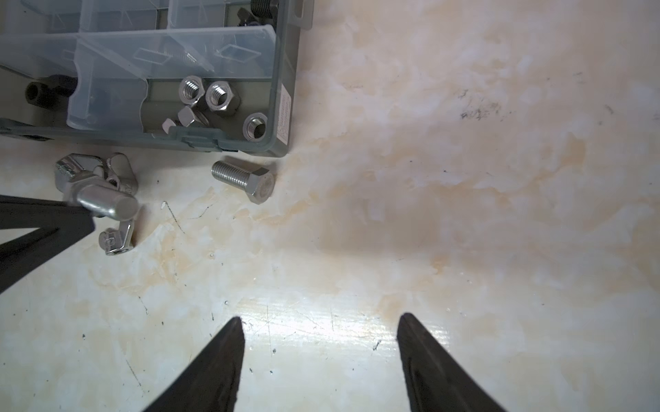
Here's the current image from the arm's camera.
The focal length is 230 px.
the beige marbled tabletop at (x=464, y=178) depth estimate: 6.7 inches
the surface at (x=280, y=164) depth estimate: 7.7 inches
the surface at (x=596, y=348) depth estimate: 5.9 inches
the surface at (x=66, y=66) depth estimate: 8.2 inches
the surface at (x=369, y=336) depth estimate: 6.9 inches
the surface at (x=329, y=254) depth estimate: 7.3 inches
